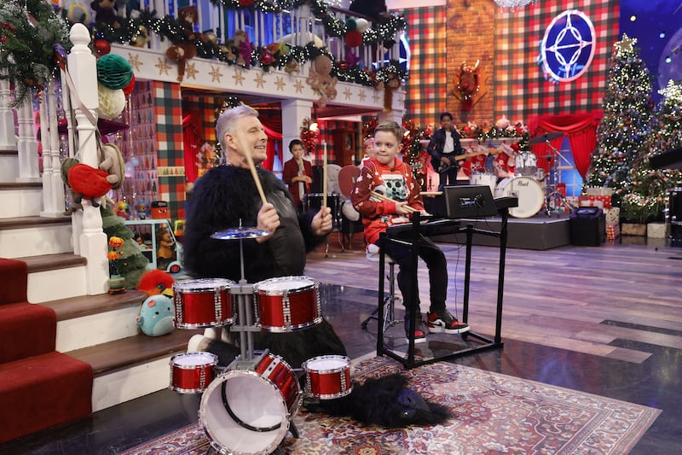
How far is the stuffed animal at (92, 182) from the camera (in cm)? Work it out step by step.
Opposite edges: (68, 184), (111, 184)
Real span ~ 24.6 cm
Span in pixels = 111 - 68 = 43 px
Focal length ~ 540 px
Distance = focal length * real span / span in pixels = 540 * 24.6 / 43 = 308.9 cm
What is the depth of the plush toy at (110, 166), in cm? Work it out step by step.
Opposite edges: (112, 143), (112, 189)
Real span ~ 27.7 cm
Span in pixels = 189 - 143 = 46 px
Distance = focal length * real span / span in pixels = 540 * 27.7 / 46 = 325.2 cm
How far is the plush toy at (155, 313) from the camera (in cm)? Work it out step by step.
Opposite edges: (155, 294), (155, 336)
Real span ~ 23.7 cm
Span in pixels = 336 - 294 = 42 px
Distance = focal length * real span / span in pixels = 540 * 23.7 / 42 = 304.7 cm
